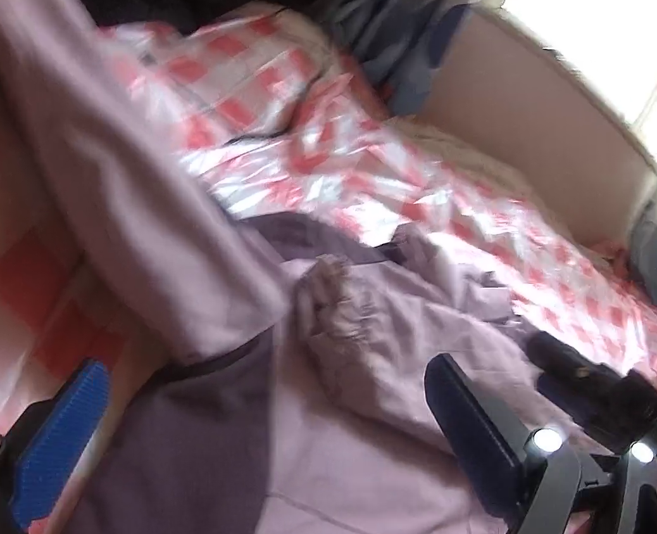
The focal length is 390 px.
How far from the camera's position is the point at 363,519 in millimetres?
211

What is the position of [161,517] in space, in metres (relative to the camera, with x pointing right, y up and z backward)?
(-0.080, -0.132, -0.156)

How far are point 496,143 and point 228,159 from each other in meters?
0.825

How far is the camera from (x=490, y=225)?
729 mm

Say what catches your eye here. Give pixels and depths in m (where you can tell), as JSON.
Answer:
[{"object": "black cable", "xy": [266, 133]}, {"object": "large lilac jacket", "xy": [367, 494], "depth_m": 0.225}]

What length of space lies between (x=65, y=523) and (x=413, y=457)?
0.234 meters

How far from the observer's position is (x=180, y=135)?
42.4 cm

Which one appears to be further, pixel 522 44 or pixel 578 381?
pixel 522 44

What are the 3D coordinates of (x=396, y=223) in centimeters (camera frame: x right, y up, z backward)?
(10.8, 6.6, -60.2)

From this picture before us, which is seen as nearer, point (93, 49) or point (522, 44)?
point (93, 49)

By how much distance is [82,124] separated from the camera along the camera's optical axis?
0.540 feet

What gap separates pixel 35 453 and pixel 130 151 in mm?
169

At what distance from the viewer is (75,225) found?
18.5 cm

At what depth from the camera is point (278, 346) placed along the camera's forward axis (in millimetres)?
260

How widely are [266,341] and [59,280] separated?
148mm

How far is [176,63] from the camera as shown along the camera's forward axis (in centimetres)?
50.2

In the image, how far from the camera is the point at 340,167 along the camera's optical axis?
2.011 ft

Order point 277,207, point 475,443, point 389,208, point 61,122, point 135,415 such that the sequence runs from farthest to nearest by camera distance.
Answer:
point 389,208 → point 277,207 → point 135,415 → point 61,122 → point 475,443
